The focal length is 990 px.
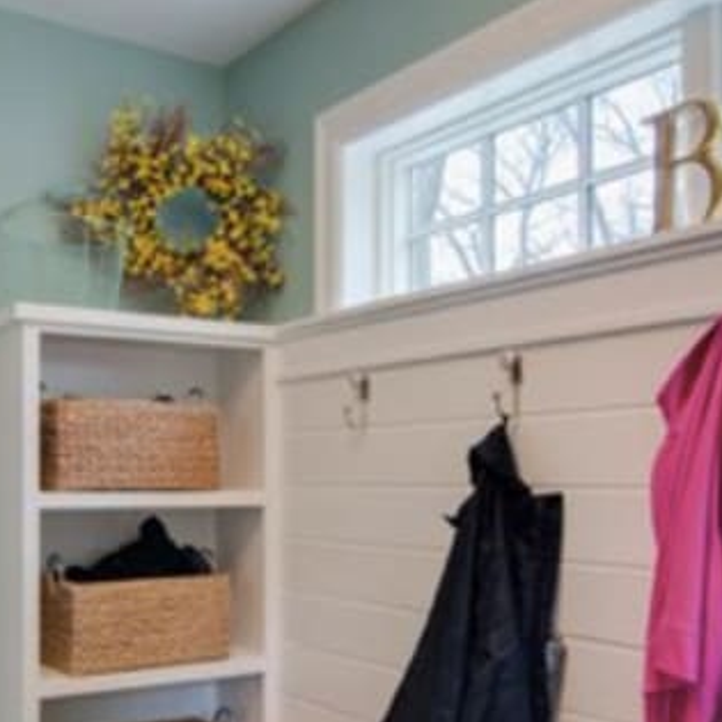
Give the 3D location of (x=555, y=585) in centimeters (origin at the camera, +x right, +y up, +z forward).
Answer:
(34, -39, 170)

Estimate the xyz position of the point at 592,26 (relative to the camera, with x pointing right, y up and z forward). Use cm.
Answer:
(42, 60, 189)

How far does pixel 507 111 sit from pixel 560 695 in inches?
48.9

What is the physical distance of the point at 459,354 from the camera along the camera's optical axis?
6.44 ft

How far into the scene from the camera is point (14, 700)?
2174 mm

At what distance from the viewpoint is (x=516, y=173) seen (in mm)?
2235

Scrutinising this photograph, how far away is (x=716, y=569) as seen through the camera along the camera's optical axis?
4.41ft

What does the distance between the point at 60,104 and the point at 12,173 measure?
24cm

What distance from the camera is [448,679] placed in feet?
5.41

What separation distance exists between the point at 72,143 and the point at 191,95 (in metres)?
0.42

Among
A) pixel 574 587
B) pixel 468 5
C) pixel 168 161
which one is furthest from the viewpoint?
pixel 168 161

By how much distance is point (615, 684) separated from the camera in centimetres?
159

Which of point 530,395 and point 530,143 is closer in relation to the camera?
point 530,395

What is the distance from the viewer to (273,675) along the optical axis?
2.43m

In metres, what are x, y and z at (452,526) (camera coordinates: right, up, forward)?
(0.17, -0.32, 1.86)

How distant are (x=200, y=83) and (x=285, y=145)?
17.1 inches

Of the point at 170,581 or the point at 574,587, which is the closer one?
the point at 574,587

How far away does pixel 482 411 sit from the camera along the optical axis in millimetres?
1901

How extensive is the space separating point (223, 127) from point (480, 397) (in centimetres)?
147

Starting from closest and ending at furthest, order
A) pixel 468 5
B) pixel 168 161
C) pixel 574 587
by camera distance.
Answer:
pixel 574 587 → pixel 468 5 → pixel 168 161

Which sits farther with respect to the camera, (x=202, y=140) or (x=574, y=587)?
(x=202, y=140)

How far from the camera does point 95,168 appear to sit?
2743 millimetres

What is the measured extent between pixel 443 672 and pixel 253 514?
1003 mm
